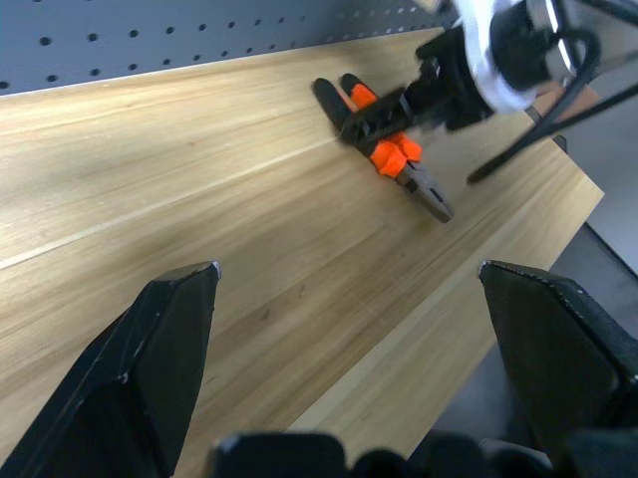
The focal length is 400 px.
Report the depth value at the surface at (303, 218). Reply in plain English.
In camera coordinates, the surface at (303, 218) has a depth of 282 millimetres.

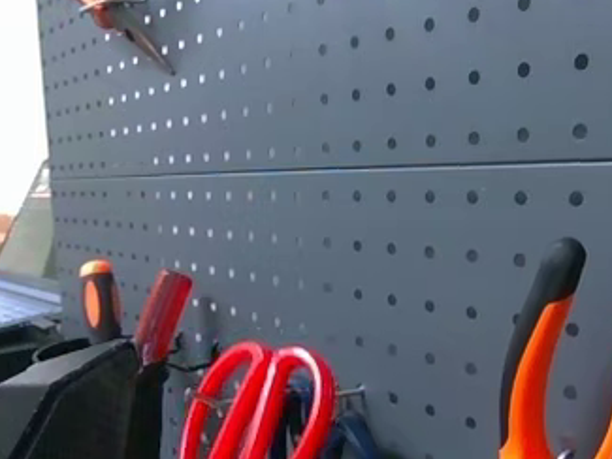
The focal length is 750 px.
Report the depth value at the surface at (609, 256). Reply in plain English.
In camera coordinates, the surface at (609, 256) has a depth of 254 millimetres.

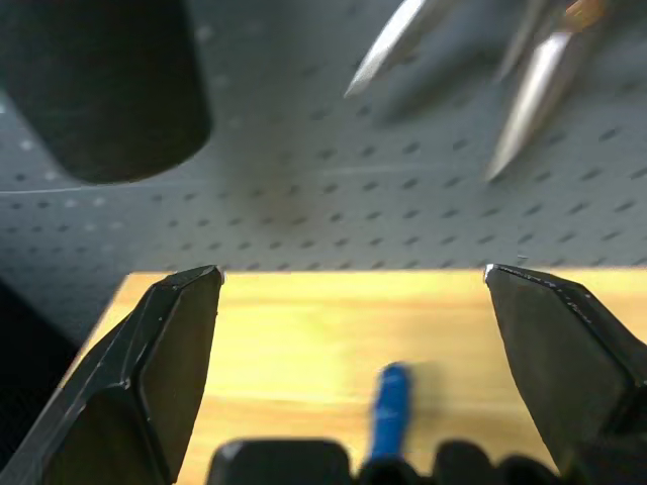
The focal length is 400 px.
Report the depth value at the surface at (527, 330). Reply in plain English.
In camera coordinates, the surface at (527, 330) has a depth of 87 millimetres.

